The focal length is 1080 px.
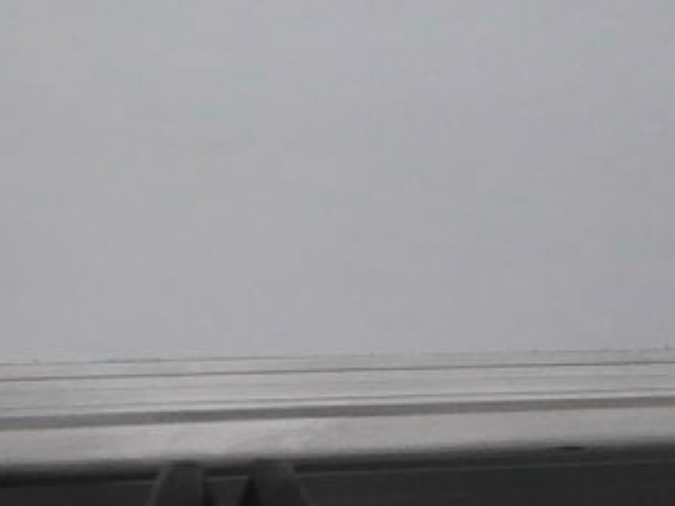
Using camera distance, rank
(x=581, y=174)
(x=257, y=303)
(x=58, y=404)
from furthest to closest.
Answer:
(x=581, y=174), (x=257, y=303), (x=58, y=404)

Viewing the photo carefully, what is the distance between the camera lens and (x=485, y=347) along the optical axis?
0.213 meters

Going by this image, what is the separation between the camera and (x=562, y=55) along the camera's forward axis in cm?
22.5

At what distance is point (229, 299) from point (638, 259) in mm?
84

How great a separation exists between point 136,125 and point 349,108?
42mm

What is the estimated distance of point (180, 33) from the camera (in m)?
0.202

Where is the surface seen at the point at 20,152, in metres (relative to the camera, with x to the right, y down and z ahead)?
(-0.057, -0.018, 0.192)

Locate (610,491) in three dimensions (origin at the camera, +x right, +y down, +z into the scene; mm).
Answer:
(53, 47, 219)

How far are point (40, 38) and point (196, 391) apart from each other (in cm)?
7.1

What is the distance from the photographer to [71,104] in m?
0.195

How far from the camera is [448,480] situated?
20.5 centimetres

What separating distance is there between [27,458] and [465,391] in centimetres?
8.2

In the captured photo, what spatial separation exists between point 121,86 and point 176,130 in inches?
0.51

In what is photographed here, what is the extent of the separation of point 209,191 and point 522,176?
63 mm

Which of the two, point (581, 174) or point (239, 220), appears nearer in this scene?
point (239, 220)

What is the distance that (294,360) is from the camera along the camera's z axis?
0.202 meters

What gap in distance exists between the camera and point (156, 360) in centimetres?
19.4

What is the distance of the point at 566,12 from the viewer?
0.226 metres

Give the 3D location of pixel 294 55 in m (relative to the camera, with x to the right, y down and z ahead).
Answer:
(-0.008, -0.038, 0.209)

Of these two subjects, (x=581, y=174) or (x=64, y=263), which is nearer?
(x=64, y=263)

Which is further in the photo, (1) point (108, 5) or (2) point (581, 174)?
(2) point (581, 174)

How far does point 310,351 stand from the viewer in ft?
0.665

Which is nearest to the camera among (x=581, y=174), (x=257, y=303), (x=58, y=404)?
(x=58, y=404)
